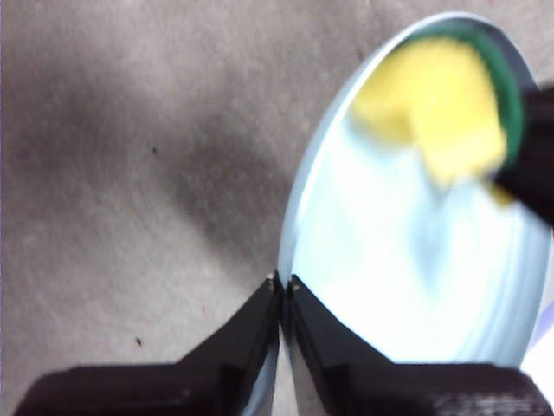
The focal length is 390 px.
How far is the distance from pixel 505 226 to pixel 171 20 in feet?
0.856

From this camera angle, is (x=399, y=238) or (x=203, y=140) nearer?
(x=399, y=238)

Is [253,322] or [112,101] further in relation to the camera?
[112,101]

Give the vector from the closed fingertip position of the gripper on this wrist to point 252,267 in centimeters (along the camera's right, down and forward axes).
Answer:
(-2.2, 1.5, 14.6)

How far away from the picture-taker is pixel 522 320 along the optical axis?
0.203 m

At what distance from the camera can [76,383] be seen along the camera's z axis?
5.4cm

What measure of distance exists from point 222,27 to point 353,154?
207mm

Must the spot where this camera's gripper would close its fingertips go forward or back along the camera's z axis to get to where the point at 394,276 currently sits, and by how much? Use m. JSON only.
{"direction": "forward", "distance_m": 0.039}

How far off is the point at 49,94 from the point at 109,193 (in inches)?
2.91

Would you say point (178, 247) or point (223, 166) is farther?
point (223, 166)

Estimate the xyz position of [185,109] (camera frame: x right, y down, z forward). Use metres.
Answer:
(-0.069, -0.070, 0.279)

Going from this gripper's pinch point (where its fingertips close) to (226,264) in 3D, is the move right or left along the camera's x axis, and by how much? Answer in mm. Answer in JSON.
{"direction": "left", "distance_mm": 40}

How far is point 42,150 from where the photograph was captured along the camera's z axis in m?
0.246

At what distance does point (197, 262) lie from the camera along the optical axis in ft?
0.876

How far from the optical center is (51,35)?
25.9cm

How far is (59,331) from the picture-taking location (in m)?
0.235

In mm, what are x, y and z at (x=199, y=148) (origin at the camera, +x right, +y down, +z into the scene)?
(-60, -43, 280)

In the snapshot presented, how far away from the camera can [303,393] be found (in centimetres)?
9.6

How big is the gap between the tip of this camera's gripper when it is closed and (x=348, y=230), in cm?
3.9

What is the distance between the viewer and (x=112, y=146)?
26.0 centimetres

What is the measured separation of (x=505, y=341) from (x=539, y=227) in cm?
6.2

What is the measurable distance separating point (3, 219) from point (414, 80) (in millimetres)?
238

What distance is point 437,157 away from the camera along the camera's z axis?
17.1 centimetres

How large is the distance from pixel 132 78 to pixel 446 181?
0.213 metres

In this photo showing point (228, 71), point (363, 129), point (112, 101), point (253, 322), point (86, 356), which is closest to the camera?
point (253, 322)

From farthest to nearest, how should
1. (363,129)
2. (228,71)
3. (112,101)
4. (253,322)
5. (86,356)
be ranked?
(228,71) → (112,101) → (86,356) → (363,129) → (253,322)

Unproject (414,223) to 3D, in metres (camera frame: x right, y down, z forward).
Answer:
(0.058, 0.006, 0.175)
